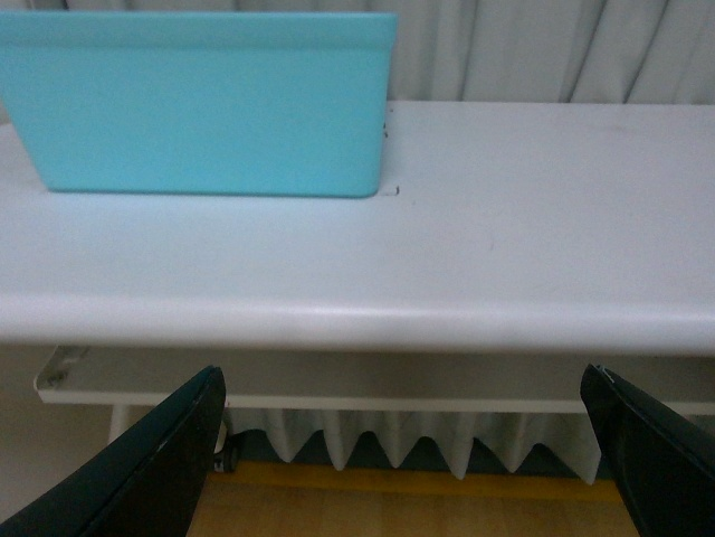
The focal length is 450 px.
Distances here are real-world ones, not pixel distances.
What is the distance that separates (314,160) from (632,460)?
0.929 ft

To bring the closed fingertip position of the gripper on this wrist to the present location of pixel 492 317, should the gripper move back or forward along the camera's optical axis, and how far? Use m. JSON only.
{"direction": "forward", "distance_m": 0.137}

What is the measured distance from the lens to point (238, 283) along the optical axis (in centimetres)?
25.8

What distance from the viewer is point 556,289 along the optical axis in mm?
258

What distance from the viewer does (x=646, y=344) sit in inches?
9.42

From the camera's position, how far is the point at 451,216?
32.4cm

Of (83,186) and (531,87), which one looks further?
(531,87)

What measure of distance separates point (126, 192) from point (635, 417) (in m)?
0.360

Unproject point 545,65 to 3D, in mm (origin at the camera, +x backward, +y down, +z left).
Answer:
(-525, -249, -224)

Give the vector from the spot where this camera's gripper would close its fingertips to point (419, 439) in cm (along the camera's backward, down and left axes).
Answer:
(-80.6, 31.3, -11.8)

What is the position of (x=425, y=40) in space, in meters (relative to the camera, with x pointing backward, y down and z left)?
(-0.510, -0.269, -0.078)

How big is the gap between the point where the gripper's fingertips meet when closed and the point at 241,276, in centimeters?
18.0

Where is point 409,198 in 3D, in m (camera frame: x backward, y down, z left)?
(-0.344, -0.059, -0.040)

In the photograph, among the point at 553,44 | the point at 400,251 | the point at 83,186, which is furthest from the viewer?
the point at 553,44

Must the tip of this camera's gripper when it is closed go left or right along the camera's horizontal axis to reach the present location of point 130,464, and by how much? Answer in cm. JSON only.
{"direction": "left", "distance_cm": 4.4}

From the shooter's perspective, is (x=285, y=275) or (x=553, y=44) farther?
(x=553, y=44)

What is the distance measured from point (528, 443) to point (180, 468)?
0.891 m

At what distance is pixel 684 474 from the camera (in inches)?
2.84

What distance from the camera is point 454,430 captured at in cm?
84.7

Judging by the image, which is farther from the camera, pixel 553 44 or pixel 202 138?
pixel 553 44

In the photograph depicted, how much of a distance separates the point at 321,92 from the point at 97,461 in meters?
0.275

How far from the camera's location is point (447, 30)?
507 mm

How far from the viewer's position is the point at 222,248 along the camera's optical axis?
0.942 ft

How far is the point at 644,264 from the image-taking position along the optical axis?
0.920 ft

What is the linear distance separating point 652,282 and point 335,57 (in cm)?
24.0

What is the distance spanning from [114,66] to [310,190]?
15.3 centimetres

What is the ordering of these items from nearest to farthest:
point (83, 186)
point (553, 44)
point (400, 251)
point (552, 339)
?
point (552, 339), point (400, 251), point (83, 186), point (553, 44)
